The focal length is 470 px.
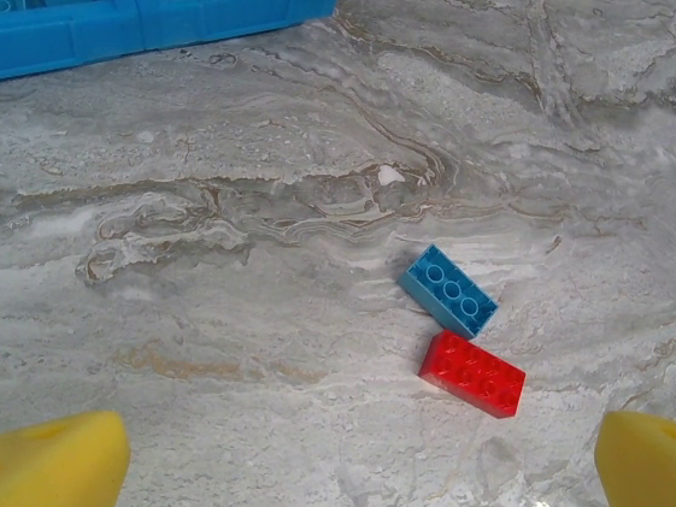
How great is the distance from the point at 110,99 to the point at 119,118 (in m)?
0.018

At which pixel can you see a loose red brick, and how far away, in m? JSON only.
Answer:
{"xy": [471, 373], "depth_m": 0.299}

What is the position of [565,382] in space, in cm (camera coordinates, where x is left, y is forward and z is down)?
(-16.6, 33.6, 9.4)

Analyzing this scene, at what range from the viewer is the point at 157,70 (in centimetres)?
35.9

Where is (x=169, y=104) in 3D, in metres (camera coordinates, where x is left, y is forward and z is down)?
(0.123, 0.350, -0.109)

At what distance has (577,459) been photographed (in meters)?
0.314

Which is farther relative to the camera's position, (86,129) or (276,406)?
(86,129)

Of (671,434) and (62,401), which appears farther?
(62,401)

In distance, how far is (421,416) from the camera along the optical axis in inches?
11.86

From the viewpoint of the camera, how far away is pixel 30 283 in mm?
279

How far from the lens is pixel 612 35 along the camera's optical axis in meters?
0.524

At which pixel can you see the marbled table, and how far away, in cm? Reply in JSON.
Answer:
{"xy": [265, 212], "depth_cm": 33.4}

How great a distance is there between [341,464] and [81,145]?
26.7cm

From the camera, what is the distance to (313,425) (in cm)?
28.4

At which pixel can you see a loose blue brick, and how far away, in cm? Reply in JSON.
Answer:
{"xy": [448, 292], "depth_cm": 32.6}

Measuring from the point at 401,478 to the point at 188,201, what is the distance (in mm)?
225

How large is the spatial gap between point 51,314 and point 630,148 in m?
0.508

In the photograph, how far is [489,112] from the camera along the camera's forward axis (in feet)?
1.400

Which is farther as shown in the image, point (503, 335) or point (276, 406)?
point (503, 335)

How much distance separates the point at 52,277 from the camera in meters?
0.284
